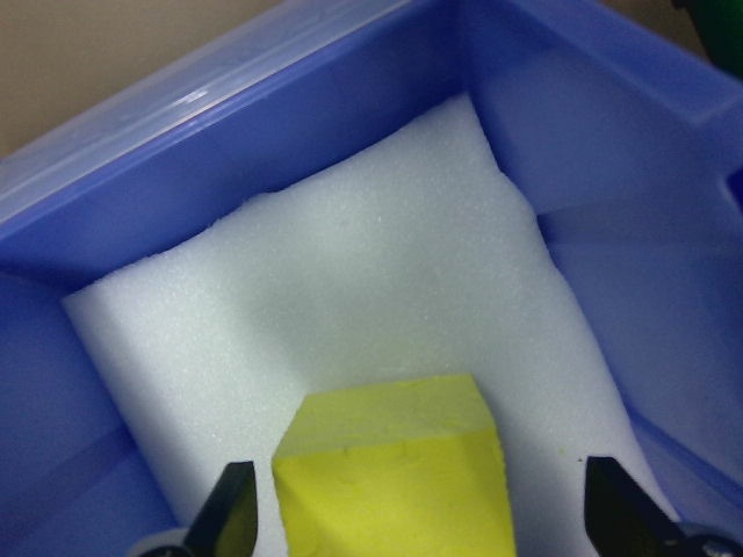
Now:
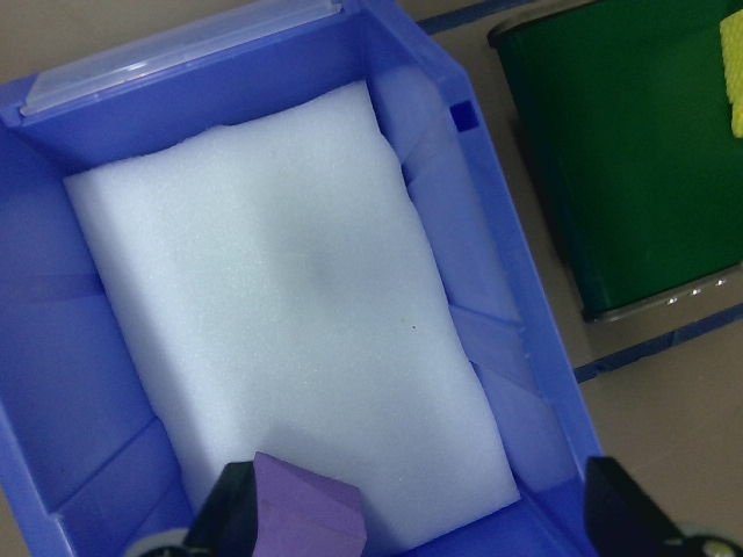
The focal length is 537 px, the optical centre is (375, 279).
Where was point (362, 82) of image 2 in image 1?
[464, 96]
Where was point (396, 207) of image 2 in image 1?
[535, 281]
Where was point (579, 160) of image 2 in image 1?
out of view
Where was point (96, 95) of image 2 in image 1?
[72, 190]
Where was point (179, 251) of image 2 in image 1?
[226, 380]
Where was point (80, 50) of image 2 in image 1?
[69, 108]
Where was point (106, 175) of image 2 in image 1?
[115, 288]
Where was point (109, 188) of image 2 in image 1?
[122, 303]
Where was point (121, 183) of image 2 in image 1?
[137, 295]
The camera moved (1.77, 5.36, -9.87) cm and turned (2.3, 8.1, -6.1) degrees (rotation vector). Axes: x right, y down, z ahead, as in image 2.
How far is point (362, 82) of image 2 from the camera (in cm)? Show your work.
Match in image 1: (464, 96)
Lens distortion: small
Without the rotation = (464, 96) rotated by (-2.3, -8.1, 6.1) degrees = (404, 129)
Parallax in y = 129 - 82 = 47 px
Pixels from centre = 129 - 279 = -150 px
Depth = (focal length * move down - pixels from centre * move ahead) / parallax = (537 * 5.36 - (-150) * (-9.87)) / 47 = (2878.32 - 1480.5) / 47 = 1397.82 / 47 = 29.7 cm
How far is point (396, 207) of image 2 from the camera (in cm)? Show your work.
Match in image 1: (535, 281)
Lens distortion: small
Without the rotation = (535, 281) rotated by (-2.3, -8.1, 6.1) degrees = (453, 315)
Parallax in y = 315 - 207 = 108 px
Pixels from centre = 315 - 279 = 36 px
Depth = (focal length * move down - pixels from centre * move ahead) / parallax = (537 * 5.36 - 36 * (-9.87)) / 108 = (2878.32 - (-355.32)) / 108 = 3233.64 / 108 = 29.9 cm
